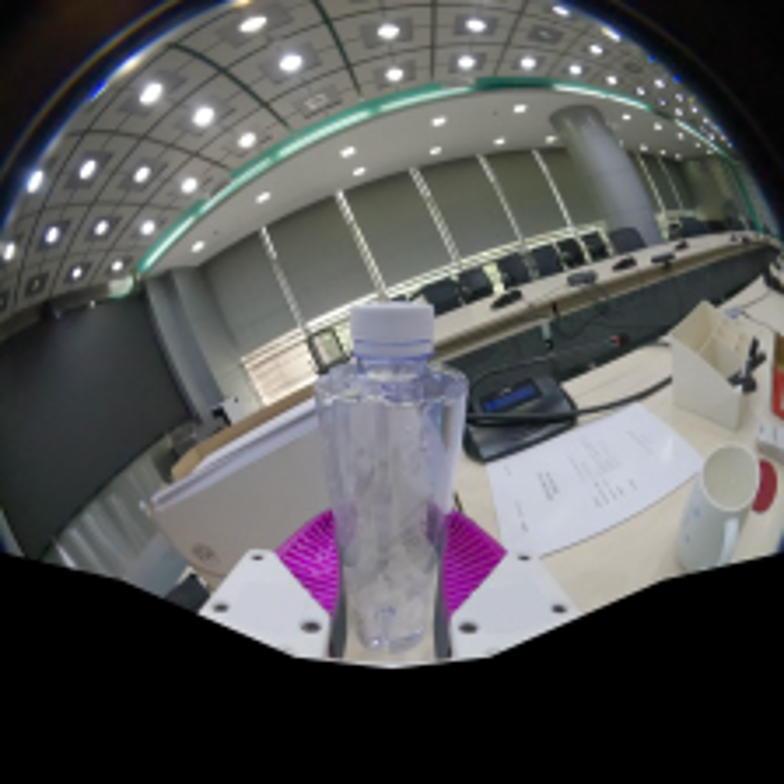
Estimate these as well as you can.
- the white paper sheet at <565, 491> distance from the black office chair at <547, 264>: 5467 mm
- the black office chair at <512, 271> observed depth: 4456 mm
